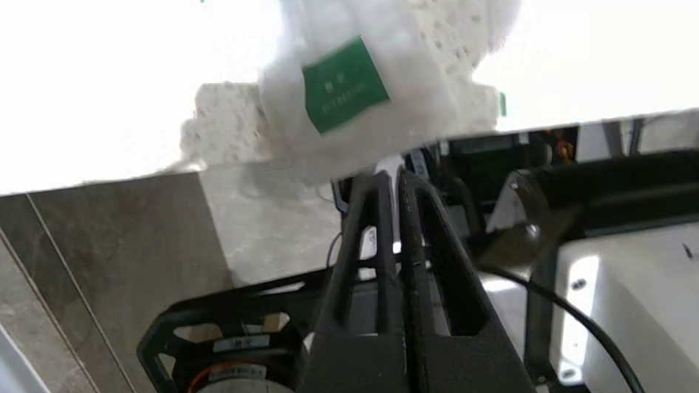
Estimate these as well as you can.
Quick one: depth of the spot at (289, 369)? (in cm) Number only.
32.1
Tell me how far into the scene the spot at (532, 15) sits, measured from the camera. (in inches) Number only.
6.7
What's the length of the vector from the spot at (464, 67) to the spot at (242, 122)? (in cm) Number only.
8.6
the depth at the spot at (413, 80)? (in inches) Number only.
6.7
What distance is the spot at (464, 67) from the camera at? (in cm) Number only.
17.7
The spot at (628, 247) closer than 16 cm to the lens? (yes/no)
No.
